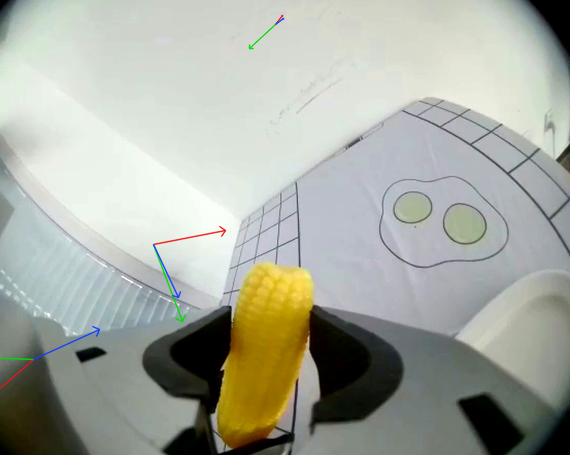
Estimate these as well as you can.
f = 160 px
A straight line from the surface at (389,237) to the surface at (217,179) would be 16.1 in long.
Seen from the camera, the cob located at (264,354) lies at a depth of 2.9 in.
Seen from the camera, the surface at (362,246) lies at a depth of 7.0 in.
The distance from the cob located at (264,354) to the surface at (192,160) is 17.5 in.
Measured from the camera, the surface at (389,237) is 6.2 in away.
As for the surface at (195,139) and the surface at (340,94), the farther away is the surface at (195,139).
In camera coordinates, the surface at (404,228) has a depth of 6.0 in.
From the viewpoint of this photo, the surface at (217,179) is 15.6 in away.
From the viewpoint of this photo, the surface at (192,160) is 14.0 in away.
